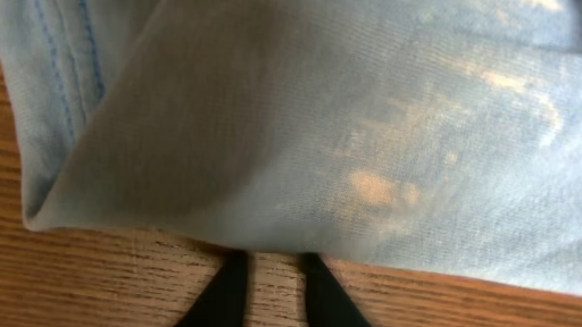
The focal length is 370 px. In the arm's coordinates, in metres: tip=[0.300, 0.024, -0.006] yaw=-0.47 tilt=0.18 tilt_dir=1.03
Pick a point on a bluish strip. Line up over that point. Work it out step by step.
Bluish strip: at (99, 82)
Where the gripper would land: (275, 256)
Offset right in the image ≈ -0.041 m
Offset up in the image ≈ 0.046 m
Image right, in the arm's axes = (cos(yaw), sin(yaw)) = (cos(-0.47), sin(-0.47)) = (0.892, -0.453)
Image up, in the arm's axes = (-sin(yaw), cos(yaw)) = (0.453, 0.892)
Move = offset right * image right + offset up * image up = -0.041 * (0.892, -0.453) + 0.046 * (0.453, 0.892) = (-0.016, 0.060) m
Goal = tip + move = (0.300, 0.024) + (-0.016, 0.060) = (0.284, 0.084) m
Length of the move = sqrt((-0.016)^2 + 0.060^2) = 0.062 m
Already lined up (within 0.02 m)? 0.062 >= 0.02, so no
